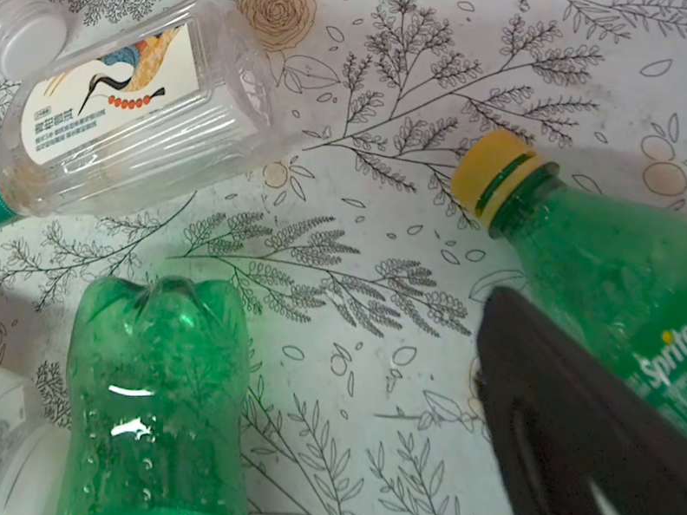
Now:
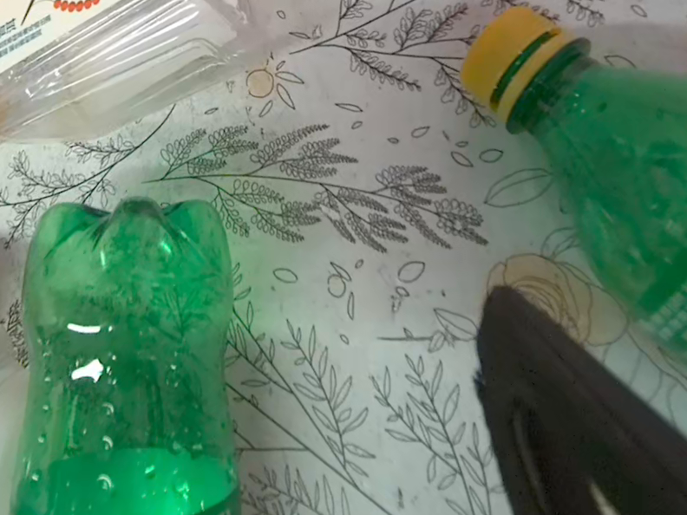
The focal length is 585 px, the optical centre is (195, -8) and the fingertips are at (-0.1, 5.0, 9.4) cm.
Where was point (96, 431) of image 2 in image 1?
[129, 486]
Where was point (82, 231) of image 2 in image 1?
[123, 302]
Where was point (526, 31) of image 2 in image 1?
[507, 151]
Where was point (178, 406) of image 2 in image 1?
[195, 470]
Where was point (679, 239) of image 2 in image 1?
[623, 342]
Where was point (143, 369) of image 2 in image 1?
[163, 433]
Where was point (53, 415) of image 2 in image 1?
[92, 471]
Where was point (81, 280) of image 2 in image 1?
[115, 346]
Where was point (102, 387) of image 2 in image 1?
[140, 446]
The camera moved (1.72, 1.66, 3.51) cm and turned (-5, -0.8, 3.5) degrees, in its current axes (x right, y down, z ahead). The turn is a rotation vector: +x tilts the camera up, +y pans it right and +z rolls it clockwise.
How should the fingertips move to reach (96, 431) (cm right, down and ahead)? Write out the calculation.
Same point in image 1: (129, 486)
Lens distortion: small
Corrected for the turn = (129, 486) rotated by (5, 0.8, -3.5) degrees = (168, 406)
Disparity in x = 168 − 96 = 72 px
Pixels from centre = 168 − 195 = -27 px
Depth = (focal length × move right − pixels from centre × move ahead) / disparity = (585 × 1.72 − (-27) × 3.51) / 72 = (1006.2 − (-94.77)) / 72 = 1100.97 / 72 = 15.3 cm
Right of the camera ≈ -2.6 cm
Down from the camera ≈ 10.8 cm
From the fingertips = (right, down, depth) − fingertips = (-2.6, 10.8, 15.3) − (-0.1, 5.0, 9.4) = (-2.5, 5.8, 5.9) cm
Would the fingertips close on that exact spot? no
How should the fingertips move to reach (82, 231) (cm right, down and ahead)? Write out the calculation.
Same point in image 1: (123, 302)
Lens distortion: small
Corrected for the turn = (123, 302) rotated by (5, 0.8, -3.5) degrees = (151, 242)
Disparity in x = 151 − 82 = 69 px
Pixels from centre = 151 − 195 = -44 px
Depth = (focal length × move right − pixels from centre × move ahead) / disparity = (585 × 1.72 − (-44) × 3.51) / 69 = (1006.2 − (-154.44)) / 69 = 1160.64 / 69 = 16.8 cm
Right of the camera ≈ -3.2 cm
Down from the camera ≈ 6.5 cm
From the fingertips = (right, down, depth) − fingertips = (-3.2, 6.5, 16.8) − (-0.1, 5.0, 9.4) = (-3.1, 1.5, 7.4) cm
Would the fingertips close on that exact spot? no
